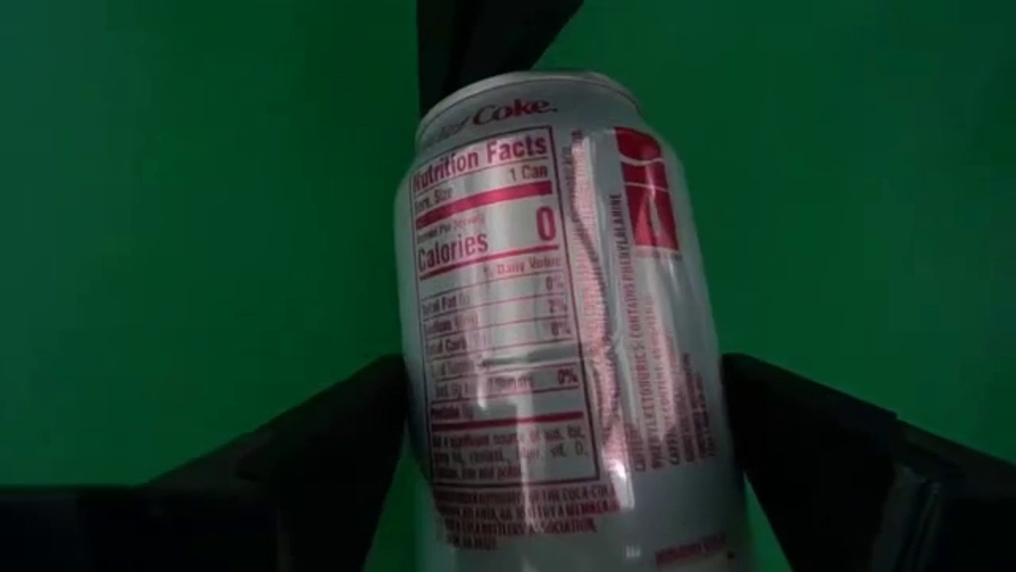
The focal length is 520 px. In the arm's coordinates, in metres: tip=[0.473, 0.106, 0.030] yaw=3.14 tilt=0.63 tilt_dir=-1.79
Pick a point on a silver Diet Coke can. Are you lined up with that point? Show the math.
Silver Diet Coke can: pixel (565, 318)
Spot straight below the gripper: (559, 380)
Error right in the image ≈ -0.006 m
Error up in the image ≈ 0.007 m
Image right, in the arm's axes = (cos(yaw), sin(yaw)) = (cos(3.14), sin(3.14)) = (-1.000, 0.002)
Image up, in the arm's axes = (-sin(yaw), cos(yaw)) = (-0.002, -1.000)
Move = error right · image right + error up · image up = -0.006 · (-1.000, 0.002) + 0.007 · (-0.002, -1.000) = (0.006, -0.007) m
New position = tip + move = (0.473, 0.106) + (0.006, -0.007) = (0.479, 0.099) m
Distance to move = √(0.006² + (-0.007)²) = 0.009 m
Lined up (within 0.02 m)? 0.009 < 0.02, so yes
